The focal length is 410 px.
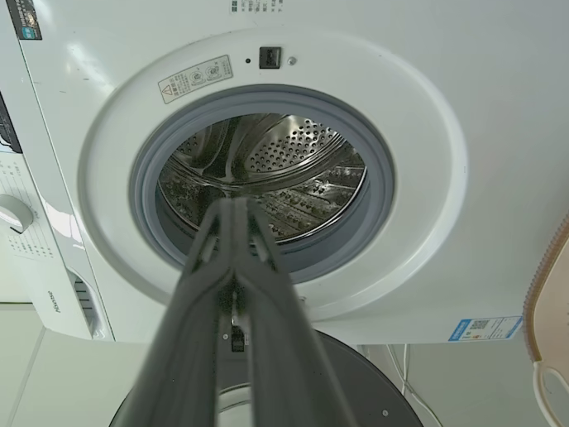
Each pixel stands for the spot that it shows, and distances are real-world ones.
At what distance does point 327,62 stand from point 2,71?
0.334 meters

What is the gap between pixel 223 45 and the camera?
1.303 feet

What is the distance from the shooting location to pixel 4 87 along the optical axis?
385mm

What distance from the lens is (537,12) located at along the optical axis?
39.9 centimetres

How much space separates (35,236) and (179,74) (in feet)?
1.041

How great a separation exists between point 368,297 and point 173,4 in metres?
0.514

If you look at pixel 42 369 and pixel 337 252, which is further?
pixel 42 369

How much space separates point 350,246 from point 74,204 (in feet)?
1.266

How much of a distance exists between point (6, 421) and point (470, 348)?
52.70 inches

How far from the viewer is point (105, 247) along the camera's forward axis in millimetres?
560

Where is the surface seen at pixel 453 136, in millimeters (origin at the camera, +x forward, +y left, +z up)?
(493, -191, 88)

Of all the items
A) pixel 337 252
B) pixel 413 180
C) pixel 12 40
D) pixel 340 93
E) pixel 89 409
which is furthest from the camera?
pixel 89 409

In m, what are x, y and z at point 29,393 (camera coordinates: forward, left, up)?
(1.259, 0.830, -0.591)

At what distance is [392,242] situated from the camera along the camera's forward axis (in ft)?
2.016

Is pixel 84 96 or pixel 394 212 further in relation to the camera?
pixel 394 212

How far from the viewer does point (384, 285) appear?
0.667m

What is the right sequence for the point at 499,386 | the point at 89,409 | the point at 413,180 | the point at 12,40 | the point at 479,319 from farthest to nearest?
the point at 89,409 > the point at 499,386 > the point at 479,319 > the point at 413,180 > the point at 12,40

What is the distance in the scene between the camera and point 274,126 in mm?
883

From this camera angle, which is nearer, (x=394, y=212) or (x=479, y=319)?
(x=394, y=212)

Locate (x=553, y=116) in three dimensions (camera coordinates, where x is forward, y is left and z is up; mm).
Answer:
(481, -294, 108)

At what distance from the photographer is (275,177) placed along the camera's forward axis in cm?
96.1

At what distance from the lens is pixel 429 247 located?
24.13 inches

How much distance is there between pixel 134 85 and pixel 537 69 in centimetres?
41.5
